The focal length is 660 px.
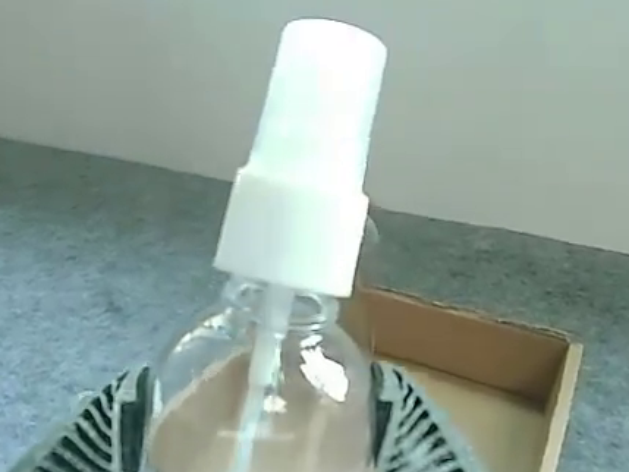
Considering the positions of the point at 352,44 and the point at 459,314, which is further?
the point at 459,314

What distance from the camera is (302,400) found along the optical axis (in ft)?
0.372

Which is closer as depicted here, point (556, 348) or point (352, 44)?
point (352, 44)

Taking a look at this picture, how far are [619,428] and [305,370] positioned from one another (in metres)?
0.264

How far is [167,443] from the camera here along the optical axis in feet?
0.368

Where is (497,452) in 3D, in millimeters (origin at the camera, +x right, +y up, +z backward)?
(84, -100, -307)

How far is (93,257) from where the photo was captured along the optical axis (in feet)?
1.511

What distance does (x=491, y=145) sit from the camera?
1.516ft

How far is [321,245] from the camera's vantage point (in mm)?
109

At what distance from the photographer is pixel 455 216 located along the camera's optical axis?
0.498 m

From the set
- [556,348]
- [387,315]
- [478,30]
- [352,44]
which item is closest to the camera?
[352,44]

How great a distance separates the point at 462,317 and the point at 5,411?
238 millimetres

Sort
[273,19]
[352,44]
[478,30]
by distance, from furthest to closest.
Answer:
[273,19] → [478,30] → [352,44]

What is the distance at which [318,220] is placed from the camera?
0.354 ft

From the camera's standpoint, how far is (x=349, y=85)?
108 millimetres

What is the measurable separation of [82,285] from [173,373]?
339mm

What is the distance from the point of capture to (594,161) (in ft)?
1.441

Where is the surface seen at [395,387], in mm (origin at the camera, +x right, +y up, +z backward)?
(15, -28, -120)

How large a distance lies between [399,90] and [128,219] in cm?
22.6

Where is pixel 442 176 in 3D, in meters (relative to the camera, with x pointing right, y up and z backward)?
(0.093, 0.043, -0.488)

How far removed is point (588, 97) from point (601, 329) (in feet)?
0.471

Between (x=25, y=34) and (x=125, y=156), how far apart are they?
13.7cm

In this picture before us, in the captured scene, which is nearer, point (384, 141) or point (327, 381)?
point (327, 381)
